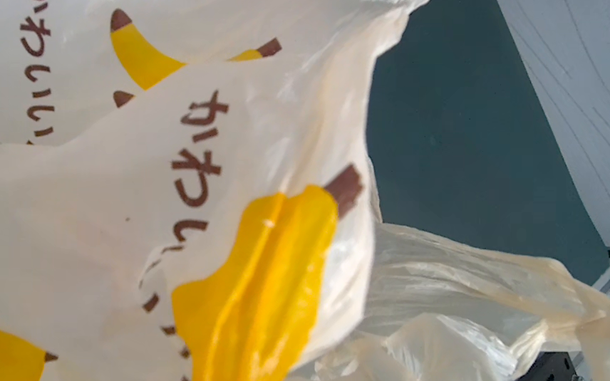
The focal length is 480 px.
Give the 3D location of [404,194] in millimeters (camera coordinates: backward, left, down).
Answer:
(-476, -84, 5)

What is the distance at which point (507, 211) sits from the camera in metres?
0.573

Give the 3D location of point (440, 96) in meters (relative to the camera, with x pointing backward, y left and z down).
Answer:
(-0.545, -0.130, -0.089)

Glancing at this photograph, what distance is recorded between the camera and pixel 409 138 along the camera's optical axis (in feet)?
1.638

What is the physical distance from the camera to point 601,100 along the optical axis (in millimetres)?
672

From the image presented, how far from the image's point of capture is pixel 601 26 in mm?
646

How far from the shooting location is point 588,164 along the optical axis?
69.2 cm

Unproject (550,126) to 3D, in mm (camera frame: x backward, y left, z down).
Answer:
(-669, -280, -70)

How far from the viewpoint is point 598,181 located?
697 millimetres

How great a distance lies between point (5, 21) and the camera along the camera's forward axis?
0.529 feet

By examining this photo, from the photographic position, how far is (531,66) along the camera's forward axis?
67.2cm

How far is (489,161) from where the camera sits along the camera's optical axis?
0.573 metres
